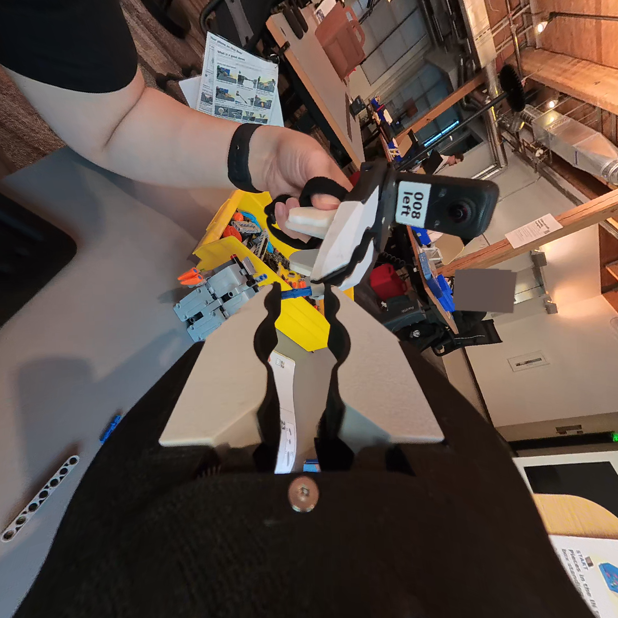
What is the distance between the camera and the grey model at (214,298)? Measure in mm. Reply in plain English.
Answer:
The z-distance from the camera to the grey model at (214,298) is 310 millimeters.
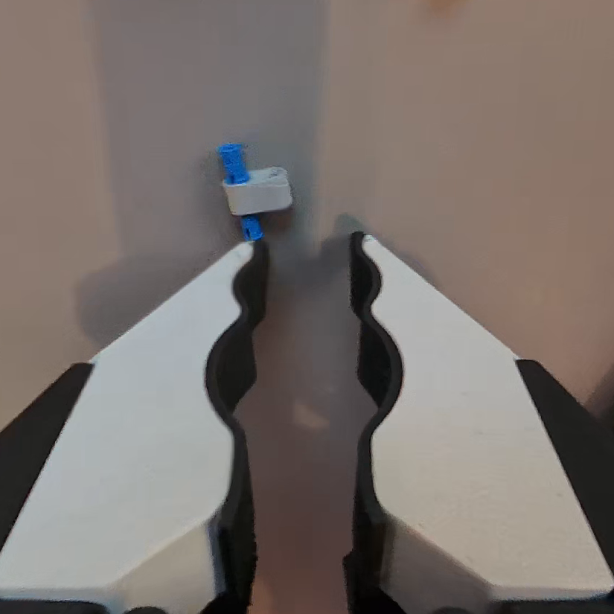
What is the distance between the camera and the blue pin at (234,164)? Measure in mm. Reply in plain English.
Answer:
The z-distance from the camera to the blue pin at (234,164) is 137 millimeters.
